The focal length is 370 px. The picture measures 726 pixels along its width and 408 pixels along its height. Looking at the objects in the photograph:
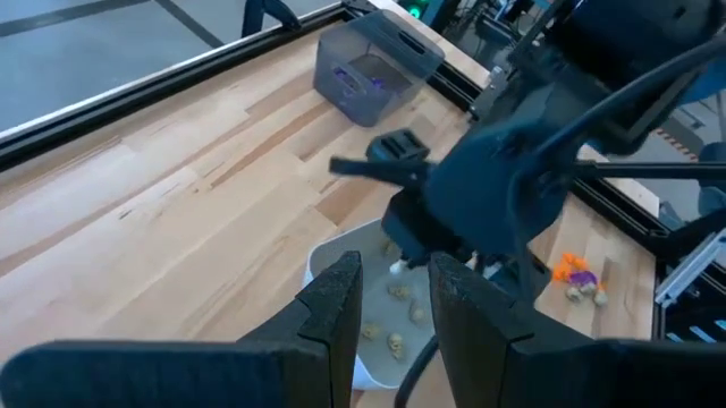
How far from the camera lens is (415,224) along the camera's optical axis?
0.241m

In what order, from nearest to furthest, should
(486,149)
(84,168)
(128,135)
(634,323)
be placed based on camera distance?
(486,149) < (84,168) < (128,135) < (634,323)

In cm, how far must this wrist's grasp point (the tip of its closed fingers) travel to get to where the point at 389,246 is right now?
35.0

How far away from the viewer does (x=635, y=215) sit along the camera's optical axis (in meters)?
0.666

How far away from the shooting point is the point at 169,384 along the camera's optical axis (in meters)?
0.035

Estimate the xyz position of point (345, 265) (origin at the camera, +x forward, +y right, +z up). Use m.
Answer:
(0.092, -0.005, -0.015)

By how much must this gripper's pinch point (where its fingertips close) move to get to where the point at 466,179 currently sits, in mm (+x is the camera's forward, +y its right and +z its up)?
(66, 38, 32)

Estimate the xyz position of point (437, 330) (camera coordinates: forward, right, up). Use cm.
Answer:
(9.7, 1.9, -3.3)

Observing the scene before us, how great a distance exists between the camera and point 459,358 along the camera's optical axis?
0.080 meters

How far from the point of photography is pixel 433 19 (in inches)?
72.23

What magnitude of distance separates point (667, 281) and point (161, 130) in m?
0.780

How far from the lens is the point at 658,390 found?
0.036 m

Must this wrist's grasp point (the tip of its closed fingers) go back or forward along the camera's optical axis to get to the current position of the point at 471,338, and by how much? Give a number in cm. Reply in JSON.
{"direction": "back", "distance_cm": 3.5}

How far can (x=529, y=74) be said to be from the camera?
0.619 ft

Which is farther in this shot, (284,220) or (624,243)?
(624,243)

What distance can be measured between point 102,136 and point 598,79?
47.0 cm

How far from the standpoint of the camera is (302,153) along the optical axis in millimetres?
496

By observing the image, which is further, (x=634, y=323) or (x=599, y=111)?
(x=634, y=323)

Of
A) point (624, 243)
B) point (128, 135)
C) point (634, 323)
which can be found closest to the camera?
point (128, 135)

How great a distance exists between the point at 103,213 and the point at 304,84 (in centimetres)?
33.2

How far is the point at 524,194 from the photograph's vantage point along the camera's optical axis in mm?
167

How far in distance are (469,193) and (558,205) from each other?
41 mm

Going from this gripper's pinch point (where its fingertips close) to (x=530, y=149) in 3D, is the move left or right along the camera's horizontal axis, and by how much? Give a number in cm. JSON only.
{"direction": "right", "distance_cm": 6.1}

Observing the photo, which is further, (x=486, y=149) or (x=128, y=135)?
(x=128, y=135)

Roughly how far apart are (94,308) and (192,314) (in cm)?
7.9

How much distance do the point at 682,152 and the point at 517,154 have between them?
12.187ft

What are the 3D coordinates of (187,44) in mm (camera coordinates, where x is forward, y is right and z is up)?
(1738, -847, 775)
